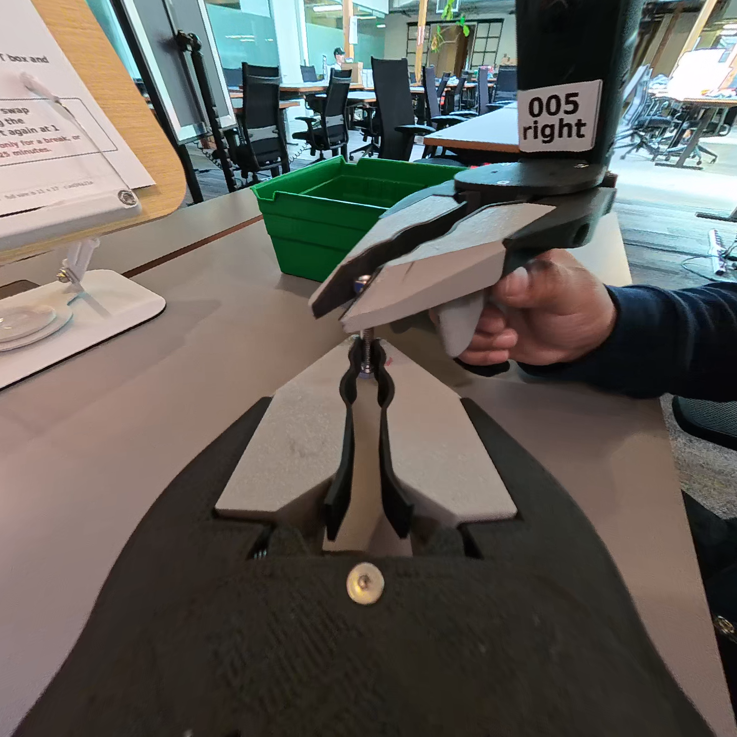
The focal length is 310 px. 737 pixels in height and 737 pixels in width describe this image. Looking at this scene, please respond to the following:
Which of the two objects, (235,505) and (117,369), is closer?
(235,505)

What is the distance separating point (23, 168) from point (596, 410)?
45.9 centimetres

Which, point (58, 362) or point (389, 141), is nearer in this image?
point (58, 362)

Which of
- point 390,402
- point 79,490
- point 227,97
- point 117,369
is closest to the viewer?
point 390,402

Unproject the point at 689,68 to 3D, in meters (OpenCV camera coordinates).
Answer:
(4.320, -4.041, 4.160)

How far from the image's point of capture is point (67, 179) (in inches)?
9.18

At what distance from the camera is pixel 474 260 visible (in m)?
0.110

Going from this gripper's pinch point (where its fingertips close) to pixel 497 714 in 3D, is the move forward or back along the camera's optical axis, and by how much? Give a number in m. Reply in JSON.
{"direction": "back", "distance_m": 0.114}

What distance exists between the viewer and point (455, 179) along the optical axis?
0.167 meters

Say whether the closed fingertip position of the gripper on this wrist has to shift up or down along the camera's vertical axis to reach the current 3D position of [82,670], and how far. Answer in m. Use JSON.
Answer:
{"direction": "down", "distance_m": 0.058}

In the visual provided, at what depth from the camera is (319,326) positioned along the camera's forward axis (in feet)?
1.067

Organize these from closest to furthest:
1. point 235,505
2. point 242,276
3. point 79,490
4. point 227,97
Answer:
point 235,505 → point 79,490 → point 242,276 → point 227,97

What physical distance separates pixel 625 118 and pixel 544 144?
7.251 meters

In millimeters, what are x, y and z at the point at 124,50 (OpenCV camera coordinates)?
(-3165, -4126, 4012)

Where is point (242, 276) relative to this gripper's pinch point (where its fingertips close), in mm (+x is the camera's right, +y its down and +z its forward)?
(-165, -106, 254)

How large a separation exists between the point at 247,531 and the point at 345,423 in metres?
0.035

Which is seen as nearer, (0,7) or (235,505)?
(235,505)

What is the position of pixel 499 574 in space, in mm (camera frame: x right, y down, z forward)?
(22, 34, 51)

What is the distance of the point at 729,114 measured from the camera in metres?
4.087

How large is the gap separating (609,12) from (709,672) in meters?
0.279

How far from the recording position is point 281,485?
6.9 centimetres

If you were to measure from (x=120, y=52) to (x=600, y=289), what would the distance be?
21.719ft

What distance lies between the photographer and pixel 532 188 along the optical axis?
0.139m

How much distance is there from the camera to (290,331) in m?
0.318

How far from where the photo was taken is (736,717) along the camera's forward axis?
0.182m

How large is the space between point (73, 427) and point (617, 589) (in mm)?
318

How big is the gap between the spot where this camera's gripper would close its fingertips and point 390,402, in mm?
61
